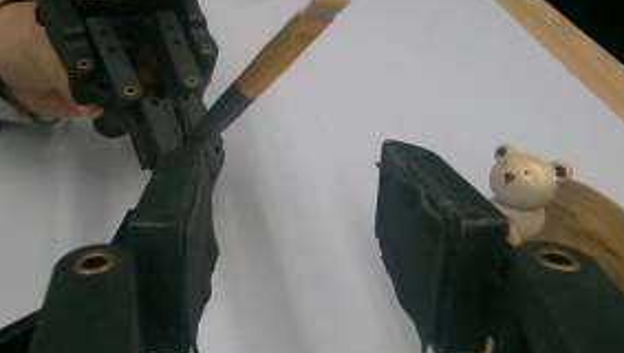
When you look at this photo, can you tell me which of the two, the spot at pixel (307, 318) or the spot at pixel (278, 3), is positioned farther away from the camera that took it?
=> the spot at pixel (278, 3)
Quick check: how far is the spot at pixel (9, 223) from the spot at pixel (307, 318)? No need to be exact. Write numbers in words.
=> eighteen centimetres
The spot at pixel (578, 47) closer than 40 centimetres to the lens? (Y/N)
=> N
